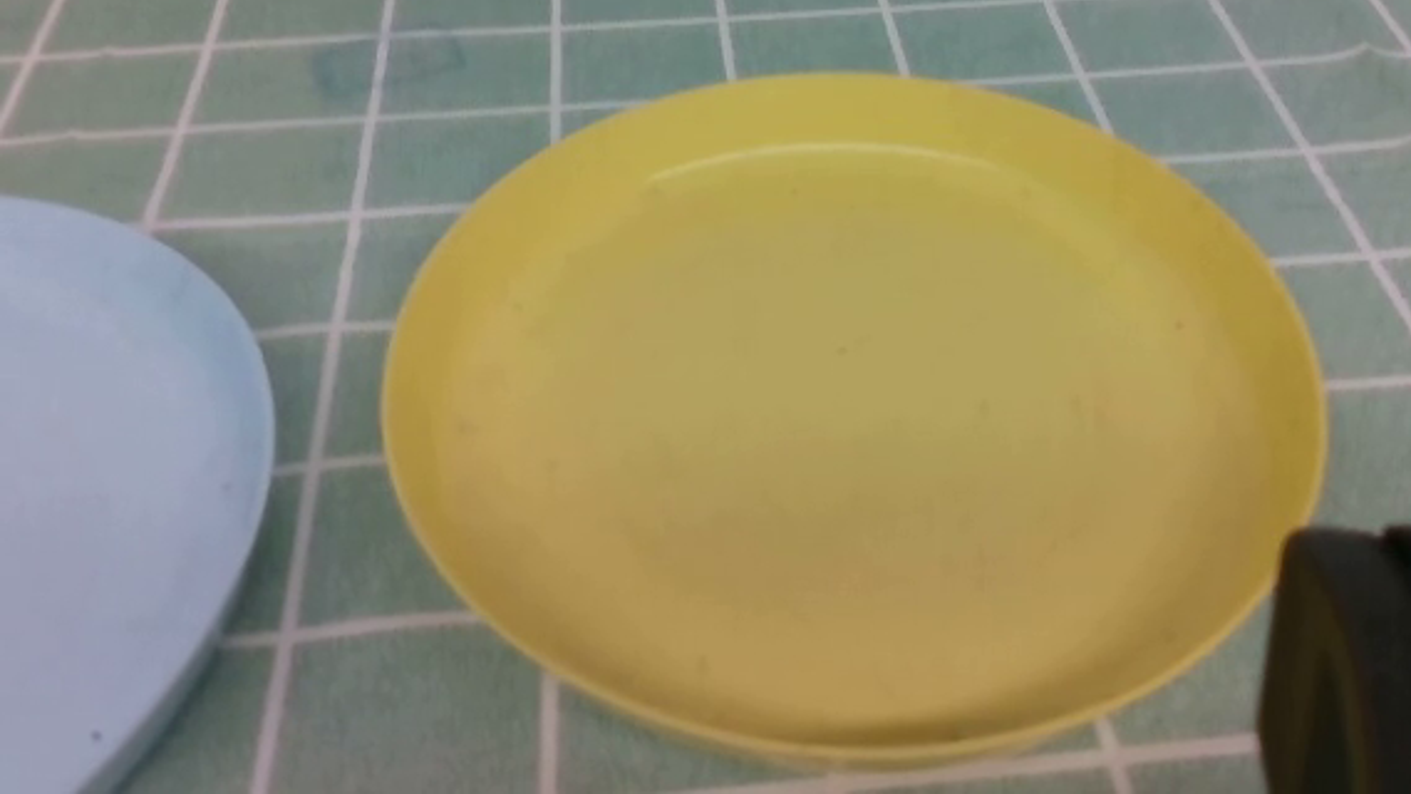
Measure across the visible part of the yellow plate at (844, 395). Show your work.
Real size ≈ 18.6 cm
Edge pixels: (383, 420), (1325, 420)
Size in pixels = 1325 − 383 = 942 px
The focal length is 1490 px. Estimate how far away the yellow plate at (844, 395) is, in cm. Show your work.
Depth = focal length × real size / size in pixels = 1490 × 18.6 / 942 = 29.4 cm
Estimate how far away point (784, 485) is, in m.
0.303
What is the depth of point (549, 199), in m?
0.356
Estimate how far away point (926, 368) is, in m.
0.327
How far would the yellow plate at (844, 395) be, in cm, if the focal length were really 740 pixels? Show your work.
Depth = focal length × real size / size in pixels = 740 × 18.6 / 942 = 14.6 cm
